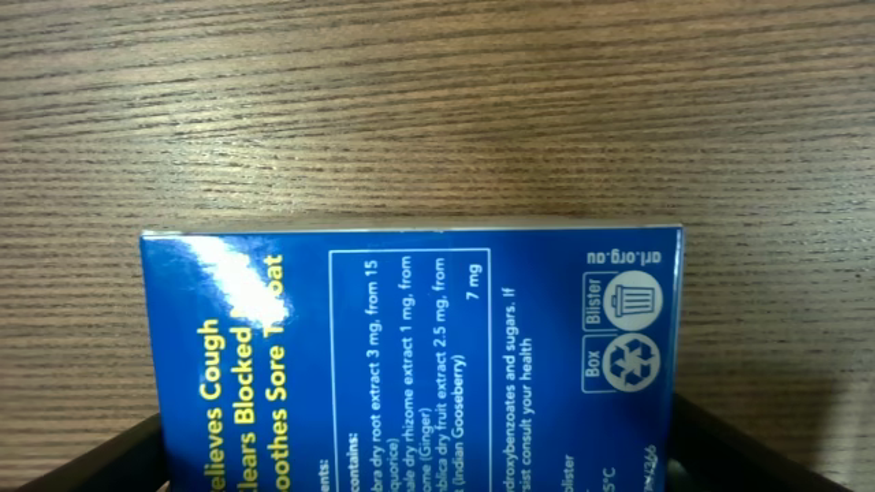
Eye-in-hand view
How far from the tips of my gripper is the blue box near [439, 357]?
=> From the fingertips, the distance to the blue box near [439, 357] comes to 3 centimeters.
